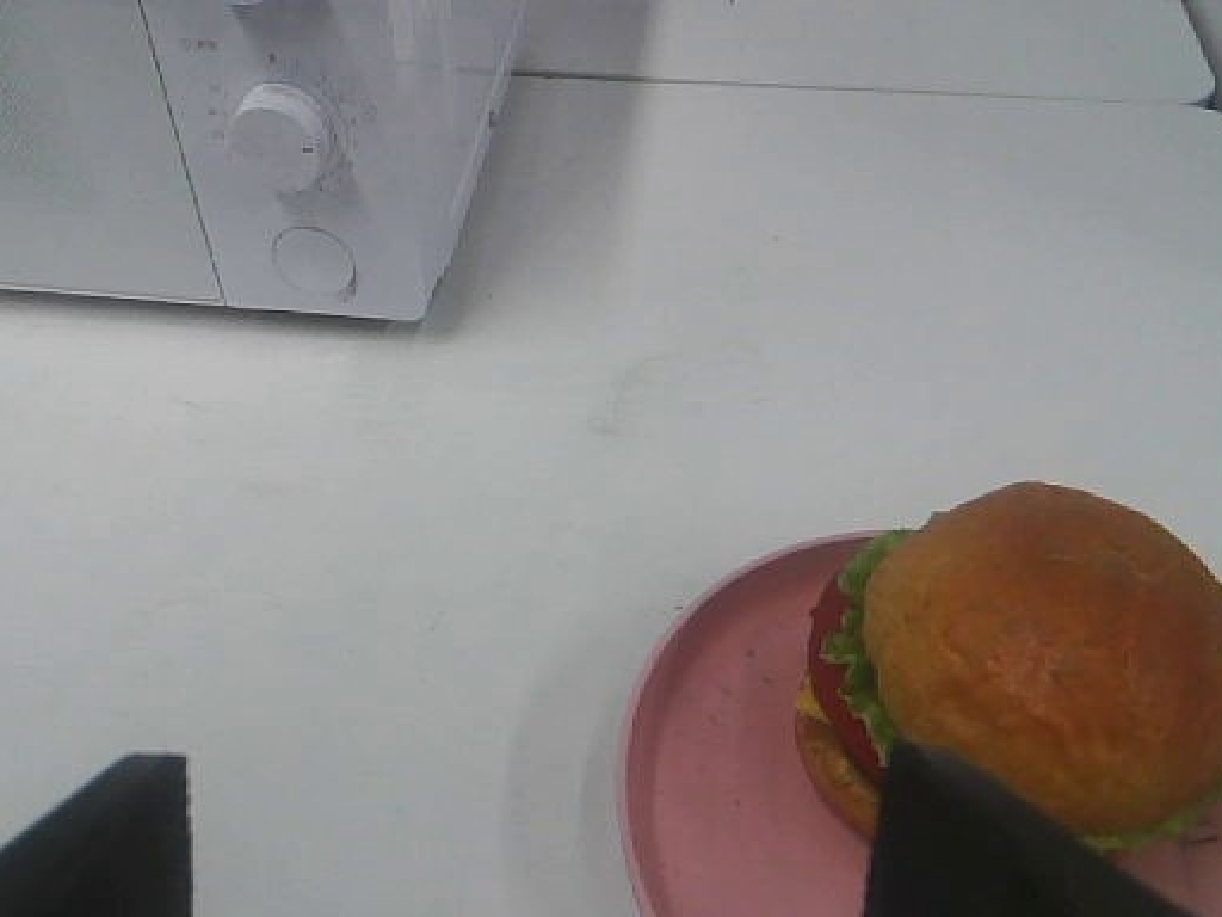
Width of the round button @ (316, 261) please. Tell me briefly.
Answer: Around 35 mm, I'd say.
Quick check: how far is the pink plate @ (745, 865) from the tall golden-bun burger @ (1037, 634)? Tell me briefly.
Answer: Roughly 126 mm.
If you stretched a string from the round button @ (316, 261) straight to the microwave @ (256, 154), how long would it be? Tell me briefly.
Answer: Somewhere around 64 mm.
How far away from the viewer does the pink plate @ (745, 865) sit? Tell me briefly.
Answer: About 375 mm from the camera.
